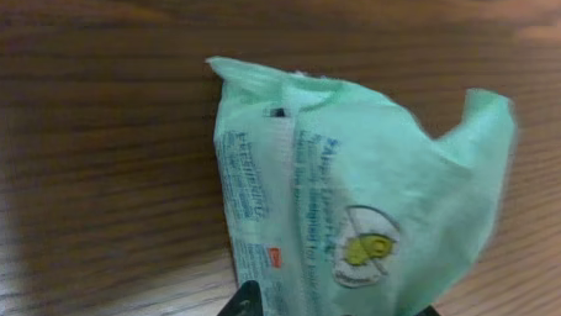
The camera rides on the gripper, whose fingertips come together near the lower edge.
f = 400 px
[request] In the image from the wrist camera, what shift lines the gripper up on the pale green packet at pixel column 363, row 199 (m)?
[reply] right: 0.010 m, up: 0.031 m
